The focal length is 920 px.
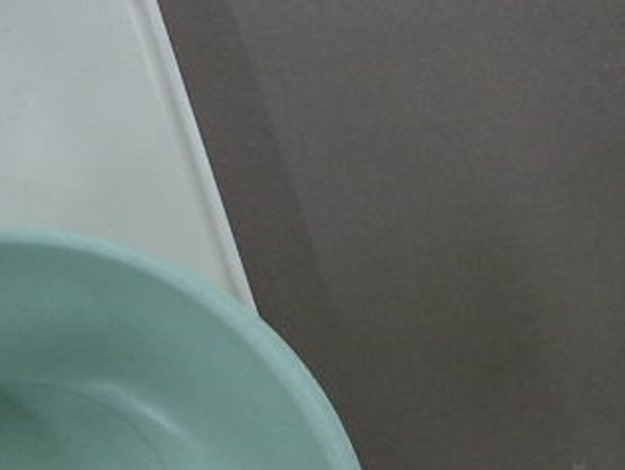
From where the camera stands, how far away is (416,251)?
0.243 metres

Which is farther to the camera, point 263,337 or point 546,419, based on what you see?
point 546,419

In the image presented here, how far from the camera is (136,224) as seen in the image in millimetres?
249

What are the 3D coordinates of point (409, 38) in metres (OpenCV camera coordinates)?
(0.026, -0.053, 0.247)

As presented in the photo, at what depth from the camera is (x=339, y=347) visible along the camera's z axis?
242mm

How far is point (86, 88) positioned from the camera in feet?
0.828

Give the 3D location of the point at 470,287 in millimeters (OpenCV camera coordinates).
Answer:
(41, 14, 241)

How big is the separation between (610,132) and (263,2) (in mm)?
99

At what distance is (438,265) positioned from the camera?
24.2cm

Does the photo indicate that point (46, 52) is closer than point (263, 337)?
No

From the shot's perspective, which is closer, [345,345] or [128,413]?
[128,413]

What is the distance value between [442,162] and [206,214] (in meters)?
0.065

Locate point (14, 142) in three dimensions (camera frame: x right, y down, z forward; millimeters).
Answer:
(-83, -26, 253)

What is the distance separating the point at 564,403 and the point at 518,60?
0.294ft

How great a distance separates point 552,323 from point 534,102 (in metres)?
0.058

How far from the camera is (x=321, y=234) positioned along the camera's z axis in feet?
0.805

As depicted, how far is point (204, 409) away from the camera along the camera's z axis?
21.5cm

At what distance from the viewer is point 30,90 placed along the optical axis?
0.832ft

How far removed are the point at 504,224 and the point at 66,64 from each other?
0.127 meters

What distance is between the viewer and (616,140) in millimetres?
241

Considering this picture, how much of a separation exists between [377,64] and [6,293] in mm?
112
